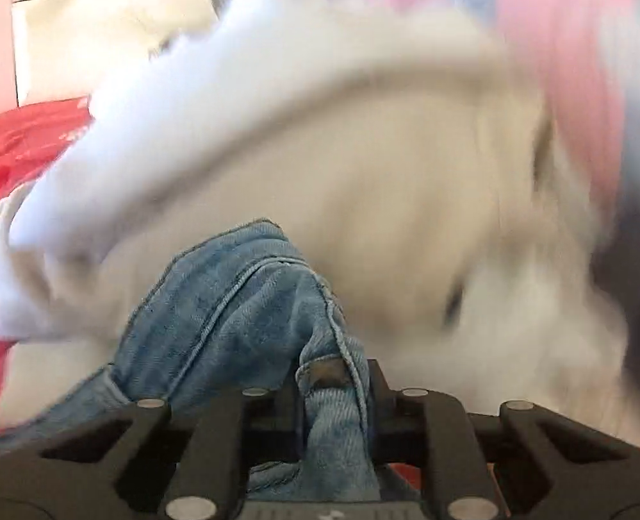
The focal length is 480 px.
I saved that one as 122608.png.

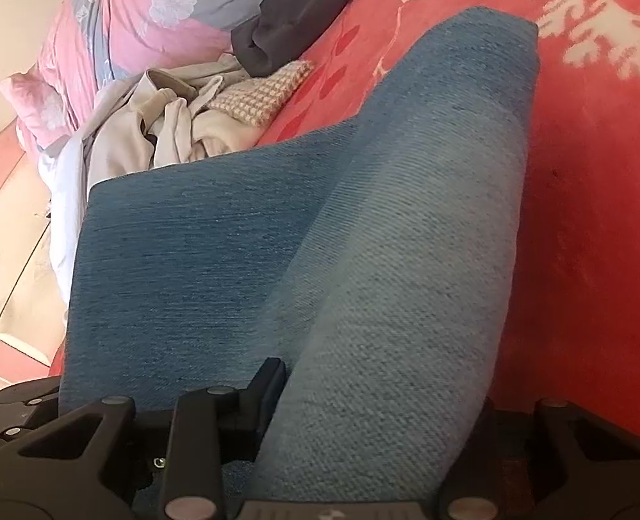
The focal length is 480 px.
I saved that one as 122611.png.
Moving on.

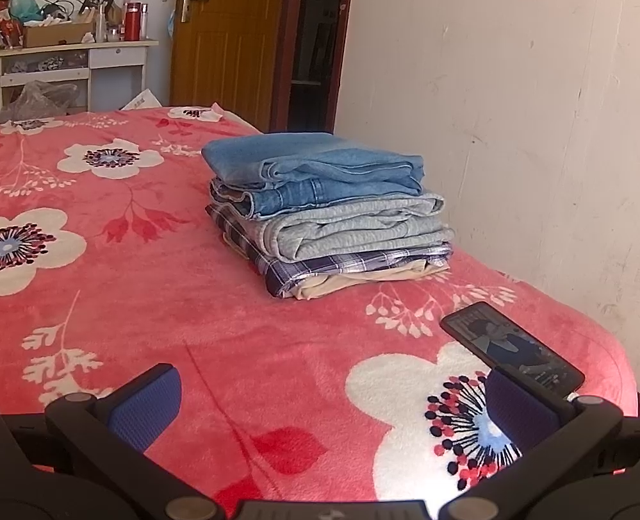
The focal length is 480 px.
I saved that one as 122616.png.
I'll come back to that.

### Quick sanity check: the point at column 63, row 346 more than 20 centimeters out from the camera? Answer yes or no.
yes

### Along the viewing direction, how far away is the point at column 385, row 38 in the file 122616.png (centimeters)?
about 182.2 centimeters

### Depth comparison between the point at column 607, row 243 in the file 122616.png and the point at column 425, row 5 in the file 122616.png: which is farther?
the point at column 425, row 5 in the file 122616.png

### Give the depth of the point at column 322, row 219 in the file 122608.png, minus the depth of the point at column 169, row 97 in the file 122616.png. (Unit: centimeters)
-204.2 centimeters

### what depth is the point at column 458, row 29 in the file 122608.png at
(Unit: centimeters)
about 34.1 centimeters

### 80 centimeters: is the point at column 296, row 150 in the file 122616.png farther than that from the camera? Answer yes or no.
no

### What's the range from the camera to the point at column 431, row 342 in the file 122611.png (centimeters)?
about 7.5 centimeters

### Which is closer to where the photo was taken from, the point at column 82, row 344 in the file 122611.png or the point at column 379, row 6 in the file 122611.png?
the point at column 82, row 344 in the file 122611.png

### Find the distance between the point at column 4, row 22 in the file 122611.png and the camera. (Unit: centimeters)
about 134.0 centimeters

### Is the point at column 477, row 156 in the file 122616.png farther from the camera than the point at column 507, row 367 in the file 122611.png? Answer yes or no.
yes

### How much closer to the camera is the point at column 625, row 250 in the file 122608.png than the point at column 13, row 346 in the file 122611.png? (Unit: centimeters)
70.4 centimeters

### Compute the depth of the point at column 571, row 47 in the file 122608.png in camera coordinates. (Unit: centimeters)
about 49.4 centimeters

